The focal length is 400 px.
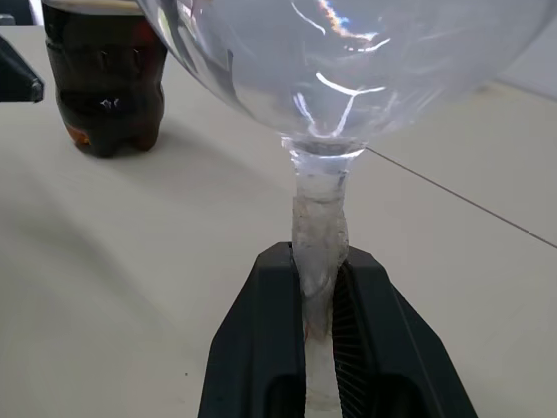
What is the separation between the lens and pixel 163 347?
0.138m

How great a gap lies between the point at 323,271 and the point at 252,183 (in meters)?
0.171

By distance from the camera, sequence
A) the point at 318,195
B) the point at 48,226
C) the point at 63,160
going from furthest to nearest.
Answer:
the point at 63,160, the point at 48,226, the point at 318,195

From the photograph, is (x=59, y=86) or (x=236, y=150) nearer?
(x=59, y=86)

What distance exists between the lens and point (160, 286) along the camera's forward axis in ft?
0.535

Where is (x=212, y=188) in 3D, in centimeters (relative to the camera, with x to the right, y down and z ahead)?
(-4.0, -1.2, 23.5)

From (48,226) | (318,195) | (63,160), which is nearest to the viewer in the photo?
(318,195)

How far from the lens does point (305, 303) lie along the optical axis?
0.082 metres

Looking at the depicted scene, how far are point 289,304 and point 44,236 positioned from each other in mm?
155

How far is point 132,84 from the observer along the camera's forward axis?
0.730ft

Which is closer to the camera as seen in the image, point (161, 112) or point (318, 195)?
point (318, 195)

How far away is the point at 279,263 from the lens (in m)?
0.081

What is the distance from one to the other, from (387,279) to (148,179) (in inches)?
7.40

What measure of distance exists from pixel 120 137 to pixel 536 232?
26.0 centimetres

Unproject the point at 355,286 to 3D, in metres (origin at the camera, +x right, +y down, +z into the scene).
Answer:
(0.014, 0.014, 0.073)

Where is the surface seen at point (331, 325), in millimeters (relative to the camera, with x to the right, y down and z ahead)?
(11, 25, 83)

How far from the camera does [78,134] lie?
23.8 cm

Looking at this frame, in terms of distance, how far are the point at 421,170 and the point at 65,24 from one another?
244 mm

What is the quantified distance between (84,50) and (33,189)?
0.257 ft

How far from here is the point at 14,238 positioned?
6.83 inches

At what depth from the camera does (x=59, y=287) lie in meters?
0.155

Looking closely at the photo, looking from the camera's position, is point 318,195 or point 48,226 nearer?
point 318,195

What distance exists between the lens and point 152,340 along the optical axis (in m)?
0.140
